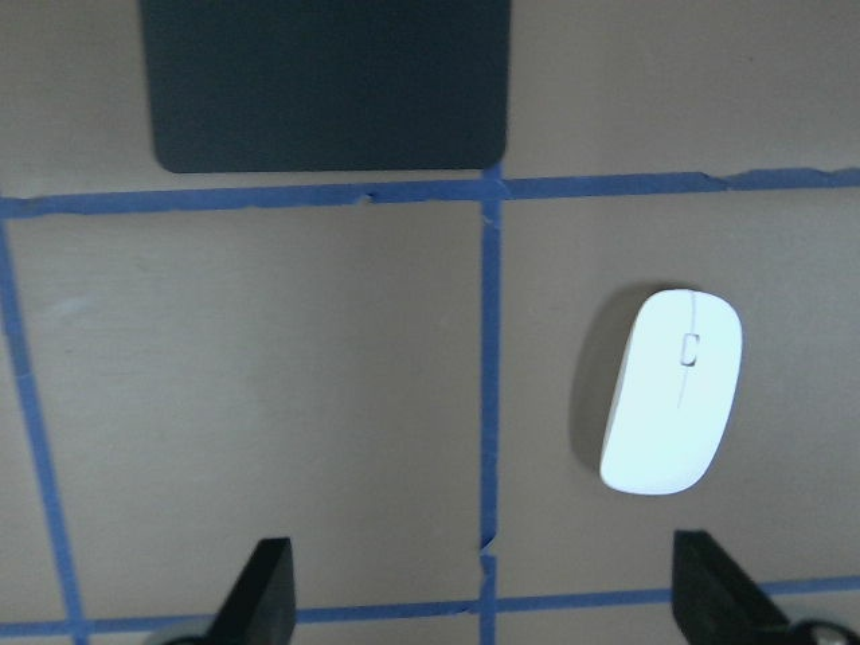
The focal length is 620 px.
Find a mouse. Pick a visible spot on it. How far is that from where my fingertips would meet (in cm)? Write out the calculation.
Where the fingertips would meet: at (480, 551), depth: about 16.0 cm
Mouse: at (676, 383), depth: about 31.1 cm
Ahead = object depth - fingertip depth = 31.1 - 16.0 = 15.1 cm
Right of the fingertips: about 10.8 cm
Down from the fingertips: about -2.7 cm
Distance = sqrt(ahead^2 + right^2 + down^2) = sqrt(15.1^2 + 10.8^2 + (-2.7)^2) = 18.8 cm
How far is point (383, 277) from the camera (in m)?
0.309
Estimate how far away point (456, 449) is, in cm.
33.8
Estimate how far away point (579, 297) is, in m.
0.317
